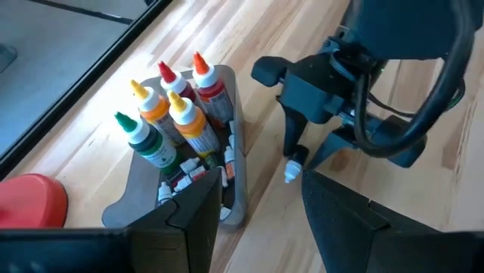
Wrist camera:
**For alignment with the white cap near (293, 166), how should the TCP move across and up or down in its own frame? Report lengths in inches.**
1.9 right, 2.9 down

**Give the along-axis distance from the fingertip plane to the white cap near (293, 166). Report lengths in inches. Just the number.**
6.5

